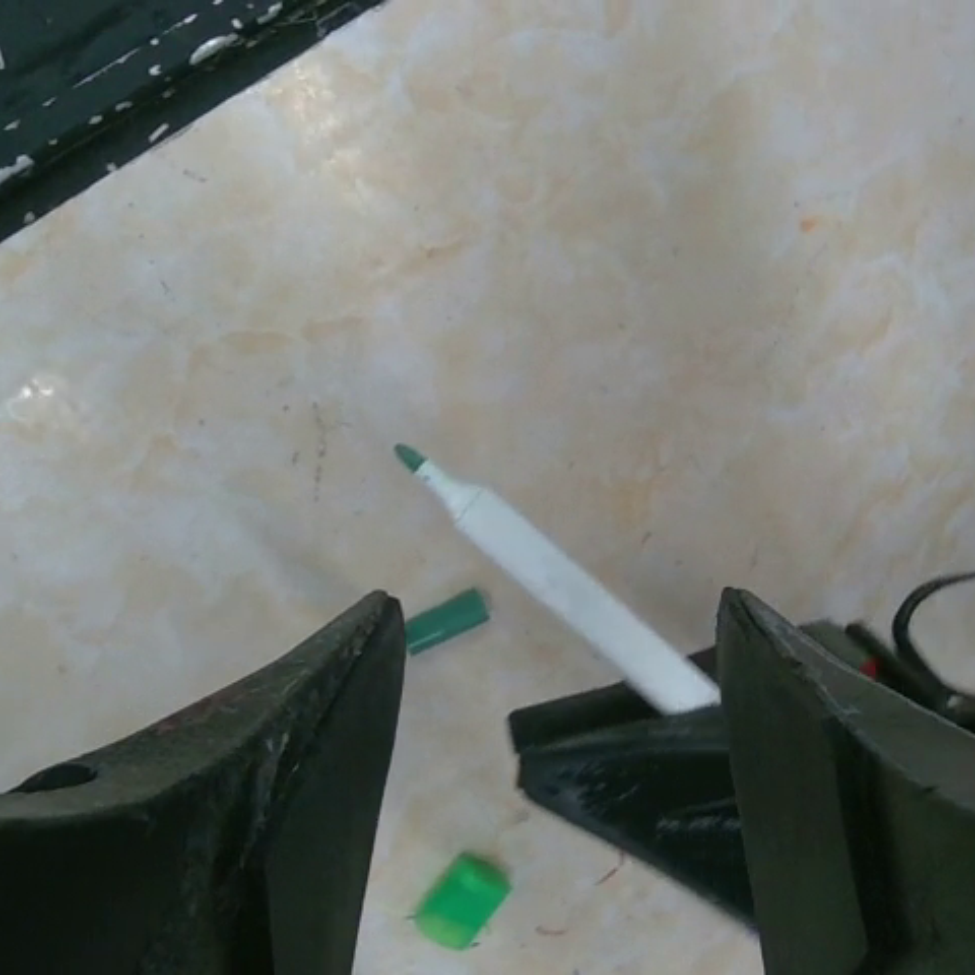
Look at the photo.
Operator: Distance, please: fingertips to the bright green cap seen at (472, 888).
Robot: approximately 23.5 cm
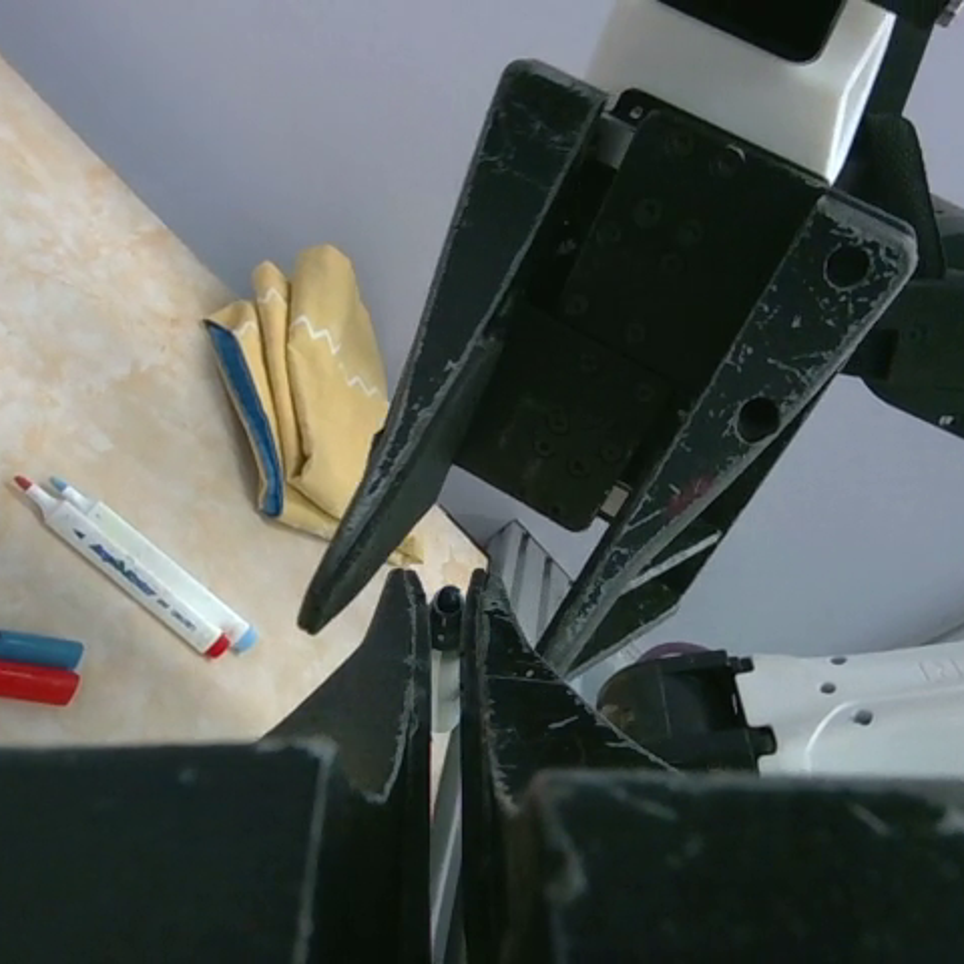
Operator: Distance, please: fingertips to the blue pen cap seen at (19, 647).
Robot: approximately 21.9 cm
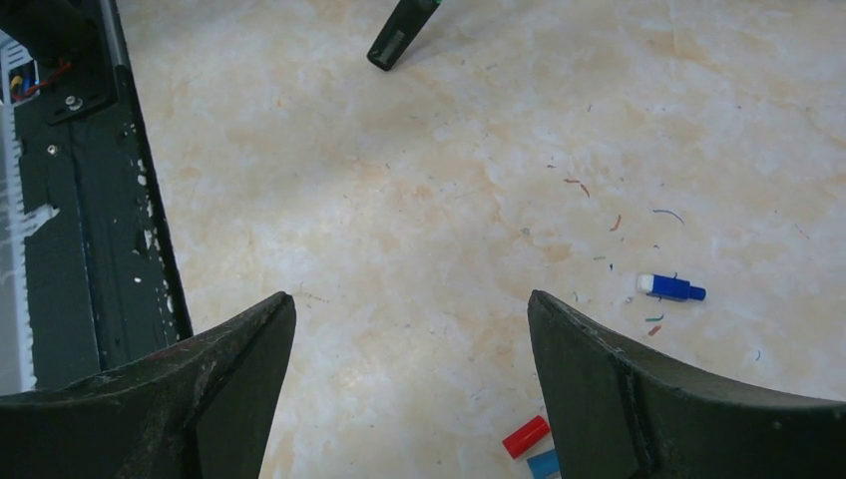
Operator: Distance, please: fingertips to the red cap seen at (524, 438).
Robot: approximately 17.2 cm
